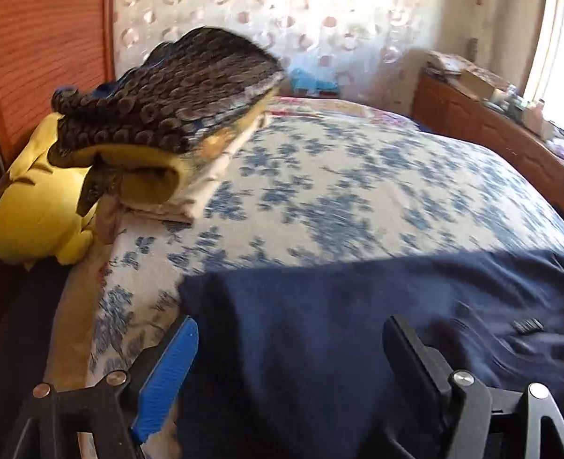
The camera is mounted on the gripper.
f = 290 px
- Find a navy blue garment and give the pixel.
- (343, 353)
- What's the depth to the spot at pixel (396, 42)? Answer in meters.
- Maybe 1.747 metres.
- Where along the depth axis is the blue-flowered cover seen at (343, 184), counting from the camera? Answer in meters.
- About 0.296 metres from the camera.
